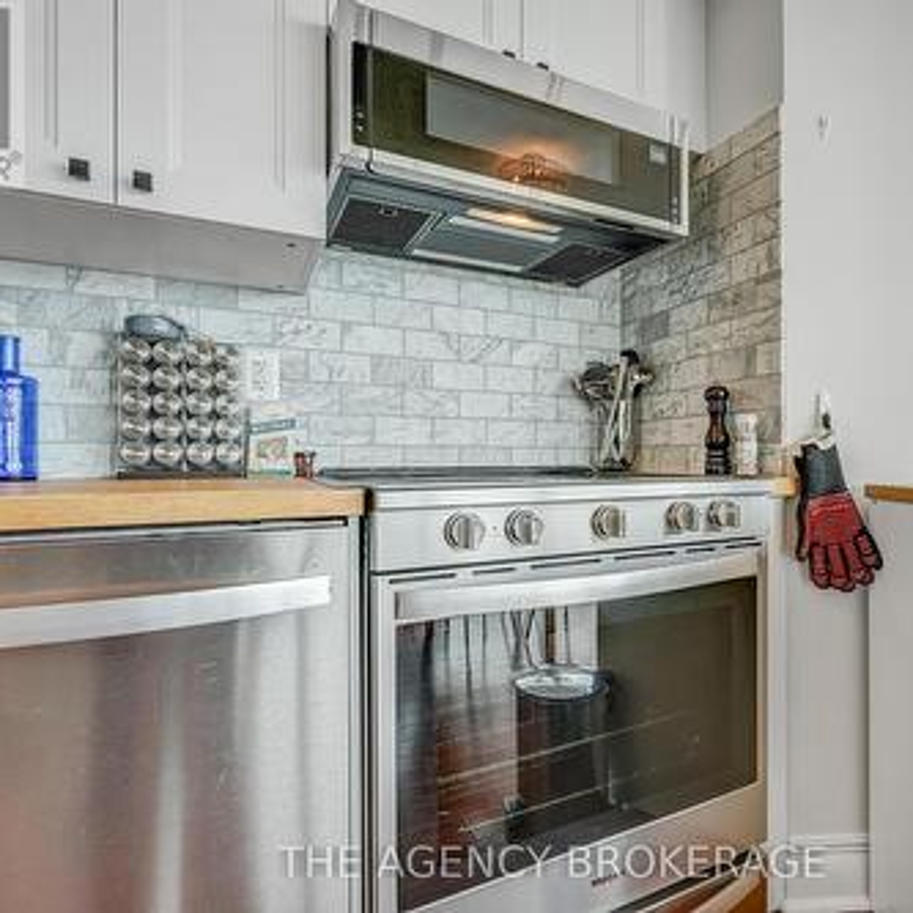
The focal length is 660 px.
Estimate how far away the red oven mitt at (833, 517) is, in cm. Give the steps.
Edge pixels: (802, 444), (862, 588)
Actual size ≈ 36.6 cm
Apparent size = √((862 − 802)² + (588 − 444)²) = 156 px
Depth = focal length × actual size / apparent size = 660 × 36.6 / 156 = 154.8 cm
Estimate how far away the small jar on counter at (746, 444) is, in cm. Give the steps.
Edge pixels: (745, 412), (746, 476)
Actual size ≈ 16.2 cm
Apparent size = √((746 − 745)² + (476 − 412)²) = 64 px
Depth = focal length × actual size / apparent size = 660 × 16.2 / 64 = 167.1 cm
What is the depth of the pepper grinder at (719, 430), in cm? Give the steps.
Edge pixels: (717, 384), (718, 475)
Actual size ≈ 24.6 cm
Apparent size = √((718 − 717)² + (475 − 384)²) = 91 px
Depth = focal length × actual size / apparent size = 660 × 24.6 / 91 = 178.4 cm
